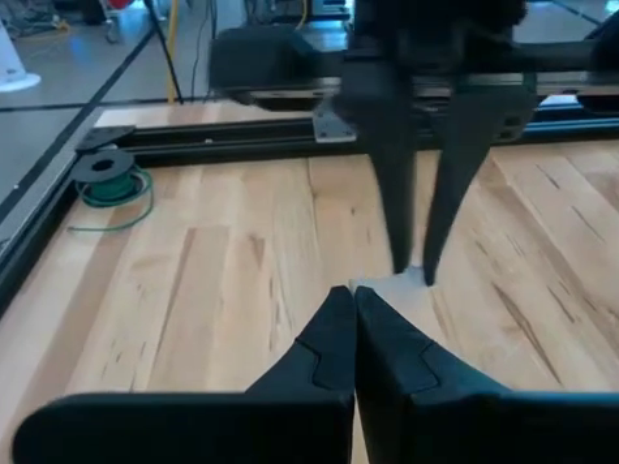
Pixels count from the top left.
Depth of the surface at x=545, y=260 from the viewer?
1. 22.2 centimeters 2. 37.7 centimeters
2
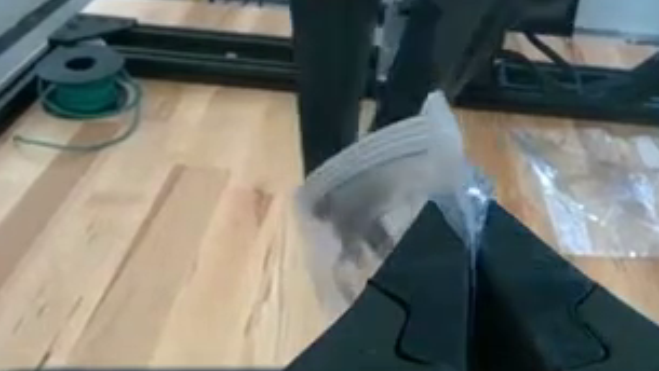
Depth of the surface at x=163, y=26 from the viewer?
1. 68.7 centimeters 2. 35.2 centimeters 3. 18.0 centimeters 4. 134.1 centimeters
1
